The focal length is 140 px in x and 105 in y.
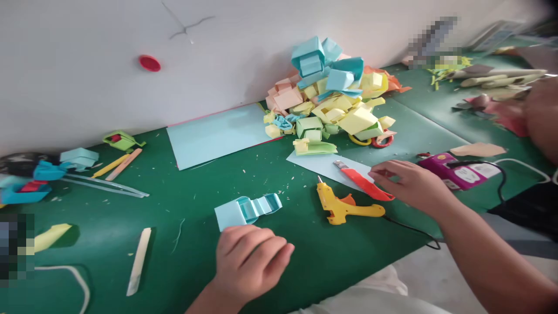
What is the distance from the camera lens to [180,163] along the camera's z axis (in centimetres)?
36.3

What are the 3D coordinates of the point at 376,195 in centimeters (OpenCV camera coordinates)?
(21.5, 10.2, 29.2)

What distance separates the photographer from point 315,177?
1.080ft

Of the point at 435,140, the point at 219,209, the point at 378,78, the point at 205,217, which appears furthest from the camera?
the point at 435,140

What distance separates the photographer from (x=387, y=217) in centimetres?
26.8

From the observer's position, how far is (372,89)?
0.342 m

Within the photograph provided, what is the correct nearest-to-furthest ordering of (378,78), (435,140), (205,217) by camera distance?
(205,217), (378,78), (435,140)

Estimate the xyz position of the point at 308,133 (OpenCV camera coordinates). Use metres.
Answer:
(0.086, -0.084, 0.351)

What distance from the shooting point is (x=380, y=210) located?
267 millimetres

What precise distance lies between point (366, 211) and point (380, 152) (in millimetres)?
210

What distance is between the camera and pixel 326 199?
28.7 centimetres

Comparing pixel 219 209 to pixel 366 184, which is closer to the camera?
pixel 219 209

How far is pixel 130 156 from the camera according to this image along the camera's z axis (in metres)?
0.381

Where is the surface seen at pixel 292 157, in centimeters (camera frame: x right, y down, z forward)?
(4.6, -0.3, 36.1)

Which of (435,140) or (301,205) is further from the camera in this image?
(435,140)

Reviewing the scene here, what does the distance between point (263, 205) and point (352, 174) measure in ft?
0.717

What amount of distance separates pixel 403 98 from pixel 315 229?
61.6 cm

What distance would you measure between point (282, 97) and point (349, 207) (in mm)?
363

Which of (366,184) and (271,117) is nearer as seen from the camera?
(366,184)

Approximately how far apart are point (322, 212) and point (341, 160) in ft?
0.566

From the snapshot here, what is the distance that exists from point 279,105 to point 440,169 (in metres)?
0.422

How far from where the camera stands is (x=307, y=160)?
356 millimetres

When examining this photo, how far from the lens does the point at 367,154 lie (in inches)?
14.19
